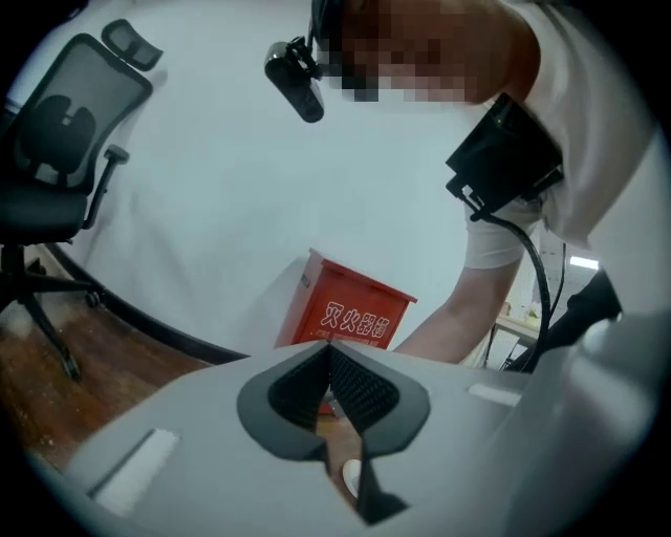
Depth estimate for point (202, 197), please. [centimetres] 40.6 centimetres.
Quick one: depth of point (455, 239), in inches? 30.7 inches.
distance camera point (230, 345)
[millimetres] 492 millimetres.
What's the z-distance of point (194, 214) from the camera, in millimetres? 406 millimetres.
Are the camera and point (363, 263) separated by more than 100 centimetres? No.
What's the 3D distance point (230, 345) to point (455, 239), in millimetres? 1209 millimetres.
